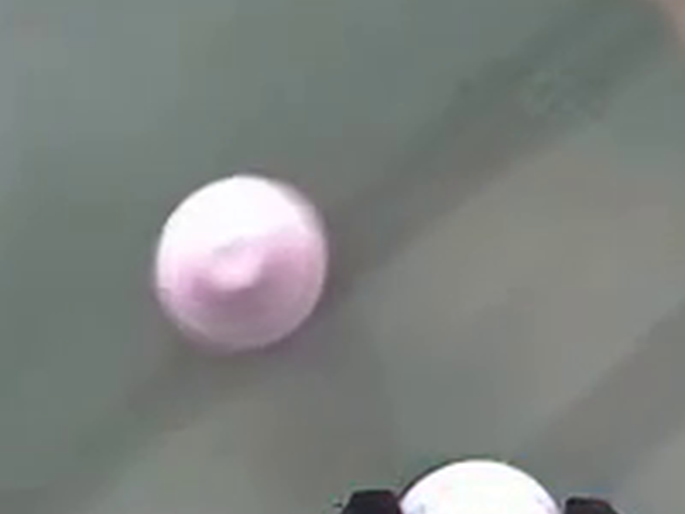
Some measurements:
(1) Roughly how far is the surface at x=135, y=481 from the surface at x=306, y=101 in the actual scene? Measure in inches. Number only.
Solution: 2.2
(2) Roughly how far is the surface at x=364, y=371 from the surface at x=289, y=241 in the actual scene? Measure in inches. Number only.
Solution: 1.8
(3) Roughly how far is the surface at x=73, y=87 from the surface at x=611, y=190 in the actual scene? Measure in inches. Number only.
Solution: 2.9
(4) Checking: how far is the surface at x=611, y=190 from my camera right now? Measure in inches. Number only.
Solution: 6.0
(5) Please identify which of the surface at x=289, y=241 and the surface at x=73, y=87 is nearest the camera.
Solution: surface at x=289, y=241
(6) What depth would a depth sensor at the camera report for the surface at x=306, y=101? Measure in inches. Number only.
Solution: 5.9
